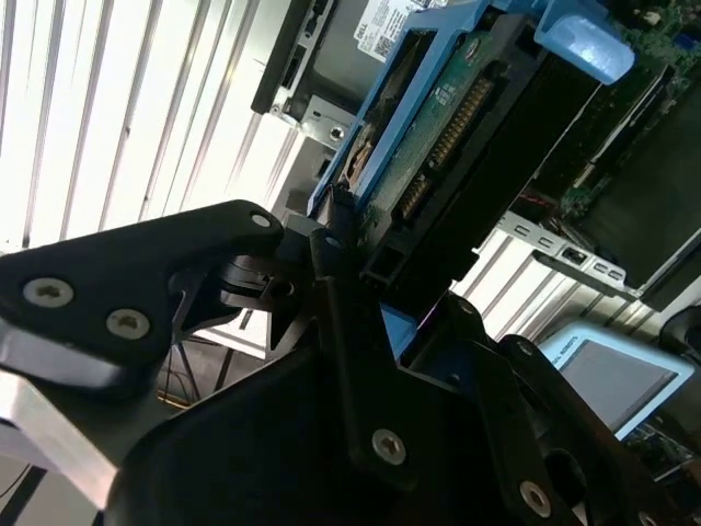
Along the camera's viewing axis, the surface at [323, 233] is 4.7 in out.
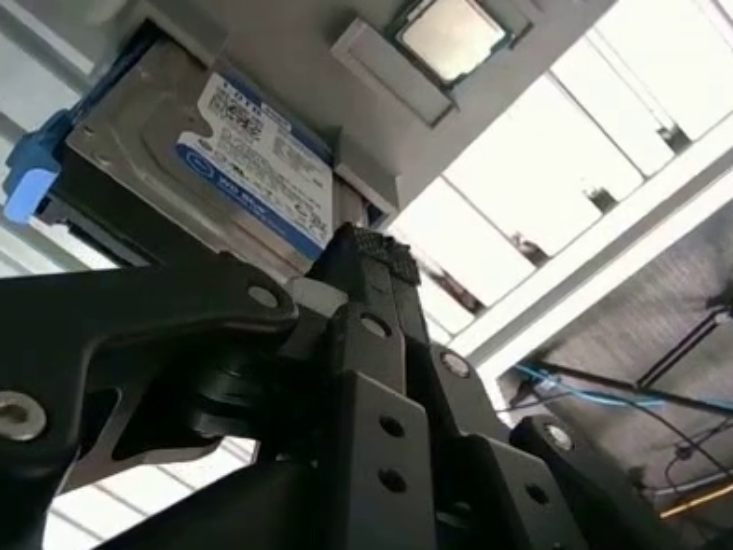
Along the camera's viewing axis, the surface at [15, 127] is 12.8 in out.
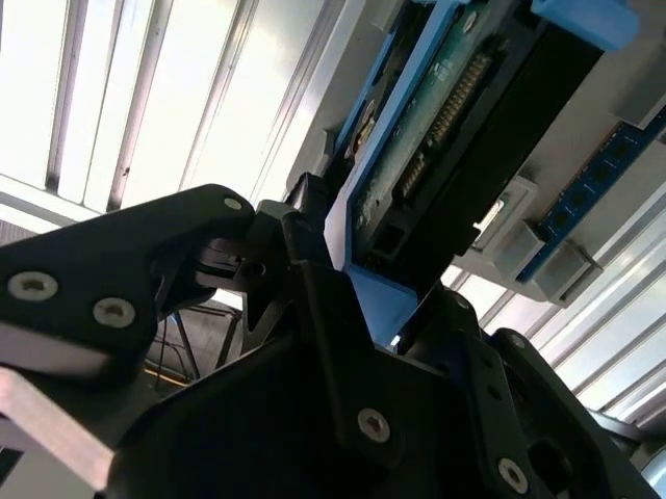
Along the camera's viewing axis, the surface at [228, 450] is 2.3 in out.
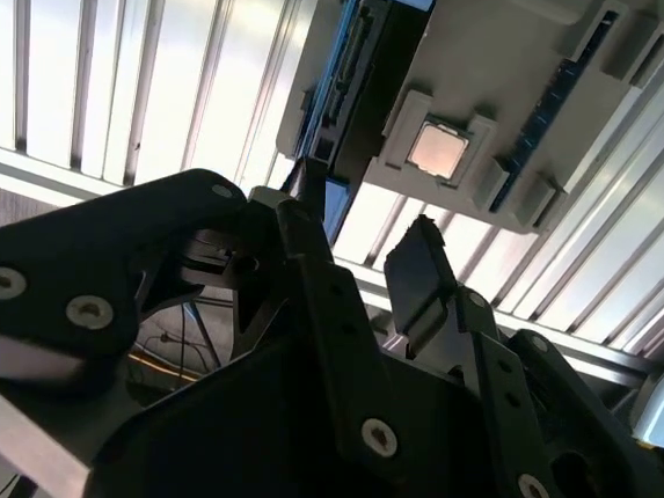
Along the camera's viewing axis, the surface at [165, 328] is 60.5 in out.
